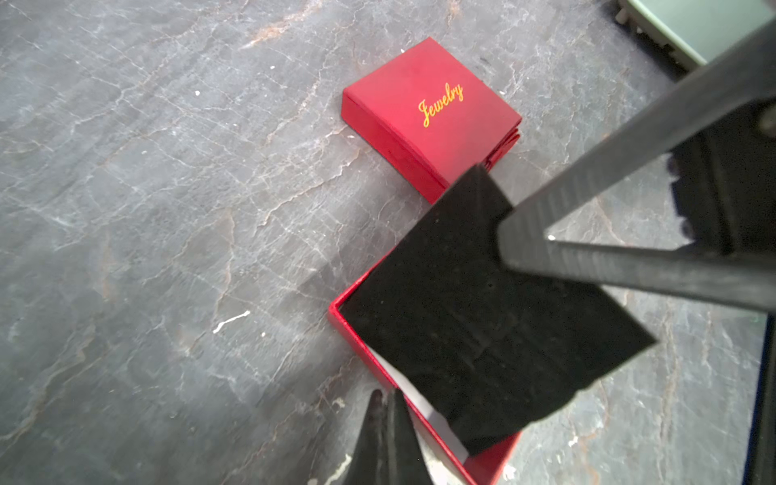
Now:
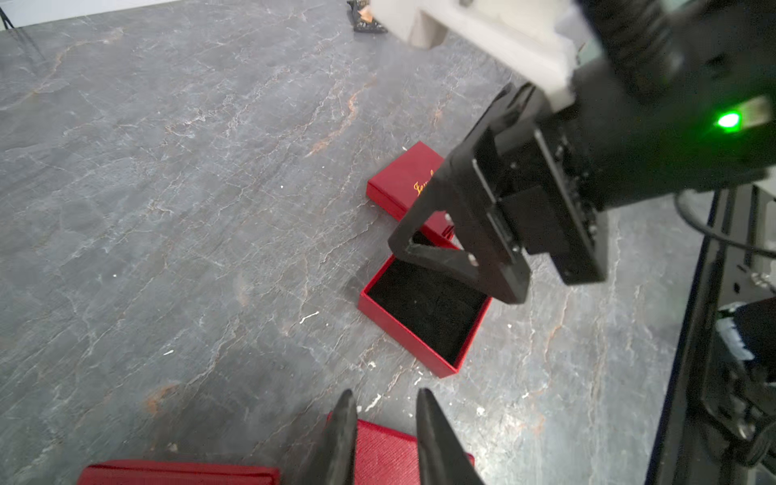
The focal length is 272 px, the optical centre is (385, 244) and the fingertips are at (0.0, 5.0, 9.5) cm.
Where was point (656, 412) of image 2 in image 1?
[740, 455]
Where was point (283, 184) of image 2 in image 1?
[201, 89]
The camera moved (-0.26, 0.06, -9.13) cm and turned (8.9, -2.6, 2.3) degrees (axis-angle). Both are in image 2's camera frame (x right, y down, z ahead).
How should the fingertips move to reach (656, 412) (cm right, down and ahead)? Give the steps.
In image 1: (740, 455)
Lens distortion: small
Corrected for the turn = (740, 455) rotated by (-8.9, 2.6, -2.3) degrees = (847, 533)
Parallax in x = 847 - 656 = 191 px
Pixels from centre = 847 - 385 = 462 px
Depth = (focal length × move right - pixels from centre × move ahead) / parallax = (272 × (-0.26) - 462 × (-9.13)) / 191 = (-70.72 - (-4218.06)) / 191 = 4147.34 / 191 = 21.7 cm
Right of the camera ≈ 21.8 cm
Down from the camera ≈ 12.6 cm
From the fingertips = (right, down, depth) - fingertips = (21.8, 12.6, 21.7) - (0.0, 5.0, 9.5) = (21.8, 7.6, 12.2) cm
Would the fingertips close on that exact spot? no
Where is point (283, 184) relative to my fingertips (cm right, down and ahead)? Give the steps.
In image 1: (201, 89)
Lens distortion: small
Corrected for the turn = (201, 89) rotated by (-8.9, 2.6, -2.3) degrees = (225, 151)
Parallax in x = 225 - 283 = -58 px
Pixels from centre = 225 - 385 = -160 px
Depth = (focal length × move right - pixels from centre × move ahead) / parallax = (272 × (-0.26) - (-160) × (-9.13)) / (-58) = (-70.72 - 1460.8) / (-58) = -1531.52 / (-58) = 26.4 cm
Right of the camera ≈ -9.9 cm
Down from the camera ≈ -5.5 cm
From the fingertips = (right, down, depth) - fingertips = (-9.9, -5.5, 26.4) - (0.0, 5.0, 9.5) = (-9.9, -10.5, 16.9) cm
Would the fingertips close on that exact spot? no
